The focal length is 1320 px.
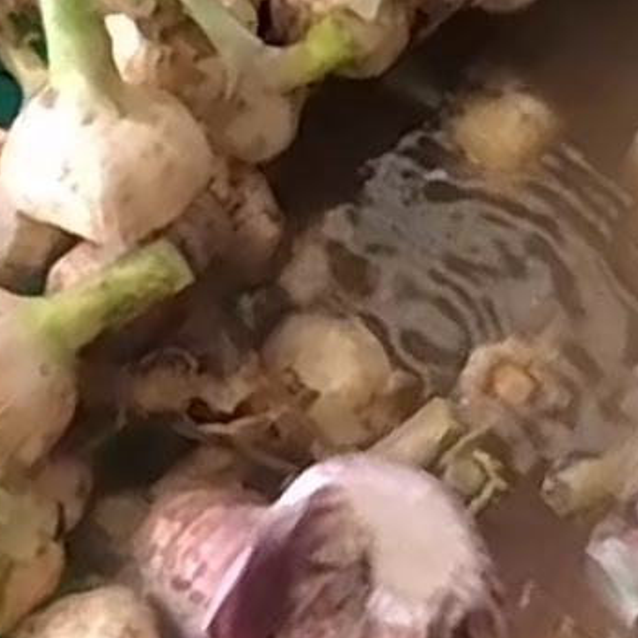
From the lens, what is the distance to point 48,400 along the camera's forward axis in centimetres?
41.7

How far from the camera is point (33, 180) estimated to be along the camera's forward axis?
41.5cm

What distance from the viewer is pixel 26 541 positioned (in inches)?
16.57

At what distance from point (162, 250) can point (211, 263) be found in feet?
0.085

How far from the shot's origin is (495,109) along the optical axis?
52.8 centimetres

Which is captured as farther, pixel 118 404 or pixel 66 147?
pixel 118 404

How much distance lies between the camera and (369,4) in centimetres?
47.9

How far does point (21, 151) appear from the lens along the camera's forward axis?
413 mm

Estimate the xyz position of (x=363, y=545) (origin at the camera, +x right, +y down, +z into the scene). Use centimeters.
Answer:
(1.0, 5.0, 29.7)

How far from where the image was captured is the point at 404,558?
299 mm

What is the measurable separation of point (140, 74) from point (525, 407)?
0.608 ft

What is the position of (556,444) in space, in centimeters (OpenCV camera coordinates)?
(8.8, 4.6, 48.6)

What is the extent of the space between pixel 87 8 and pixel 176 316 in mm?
112

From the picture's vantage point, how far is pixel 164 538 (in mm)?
424

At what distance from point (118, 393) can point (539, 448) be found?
0.500 ft

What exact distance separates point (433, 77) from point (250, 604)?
0.997 ft

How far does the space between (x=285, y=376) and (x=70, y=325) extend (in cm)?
9.4

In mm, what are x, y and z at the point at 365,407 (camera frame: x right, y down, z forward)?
(17, 32, 489)

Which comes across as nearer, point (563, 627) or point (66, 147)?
point (66, 147)

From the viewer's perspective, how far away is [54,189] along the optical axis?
412 mm
